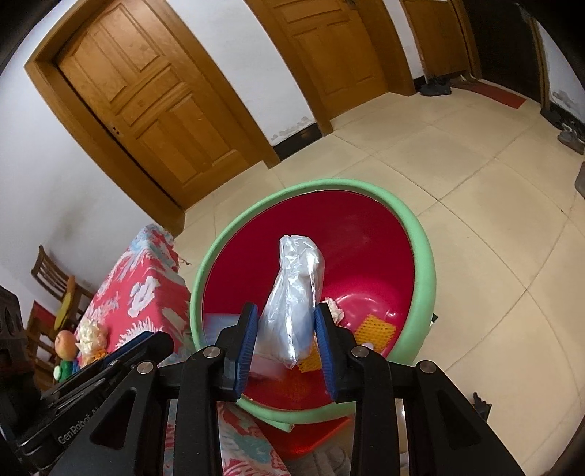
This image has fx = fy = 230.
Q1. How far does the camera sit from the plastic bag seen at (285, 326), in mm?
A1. I'd say 113 mm.

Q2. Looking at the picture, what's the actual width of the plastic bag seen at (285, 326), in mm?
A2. Roughly 25 mm.

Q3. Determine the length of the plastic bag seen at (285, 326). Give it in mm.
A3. Around 71 mm long.

